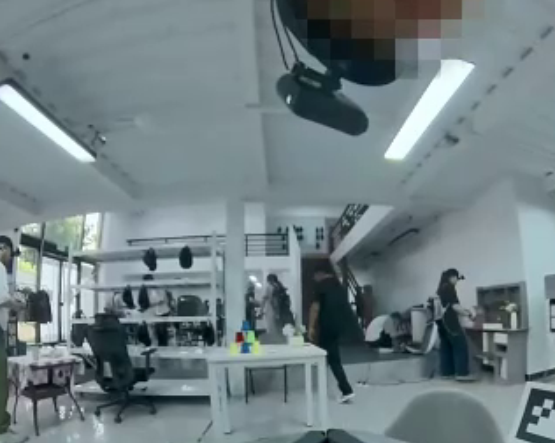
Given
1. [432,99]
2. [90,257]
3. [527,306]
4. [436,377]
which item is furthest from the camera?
[90,257]

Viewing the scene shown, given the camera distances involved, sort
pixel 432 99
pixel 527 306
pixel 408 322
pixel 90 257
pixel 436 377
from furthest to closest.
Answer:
pixel 408 322 → pixel 90 257 → pixel 436 377 → pixel 527 306 → pixel 432 99

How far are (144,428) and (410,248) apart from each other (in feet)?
17.478

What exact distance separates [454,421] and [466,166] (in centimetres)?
342.8

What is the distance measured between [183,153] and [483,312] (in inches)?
178.50

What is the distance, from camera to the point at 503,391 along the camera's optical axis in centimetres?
191.1

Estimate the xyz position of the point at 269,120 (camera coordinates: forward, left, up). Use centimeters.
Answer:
(269.2, 9.1, 100.1)

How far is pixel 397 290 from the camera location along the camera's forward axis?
5.314m

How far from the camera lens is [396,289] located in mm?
5359

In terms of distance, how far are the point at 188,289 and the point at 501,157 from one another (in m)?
4.212

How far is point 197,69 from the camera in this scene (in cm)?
208.9

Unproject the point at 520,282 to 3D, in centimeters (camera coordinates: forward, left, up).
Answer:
(247.4, -306.9, -58.7)

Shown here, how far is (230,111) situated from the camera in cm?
256.0

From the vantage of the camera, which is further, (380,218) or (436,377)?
(380,218)

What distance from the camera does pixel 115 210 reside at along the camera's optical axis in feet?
12.931

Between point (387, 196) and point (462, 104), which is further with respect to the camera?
point (387, 196)

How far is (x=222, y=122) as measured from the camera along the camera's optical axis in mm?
2688

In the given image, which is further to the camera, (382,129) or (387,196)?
(387,196)

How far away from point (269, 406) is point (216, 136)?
2.937 metres

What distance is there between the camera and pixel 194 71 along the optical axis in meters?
2.096

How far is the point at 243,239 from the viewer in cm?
354.0

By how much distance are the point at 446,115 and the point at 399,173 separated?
124.5cm

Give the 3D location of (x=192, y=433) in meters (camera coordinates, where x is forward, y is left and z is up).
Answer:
(1.788, 0.816, -1.741)
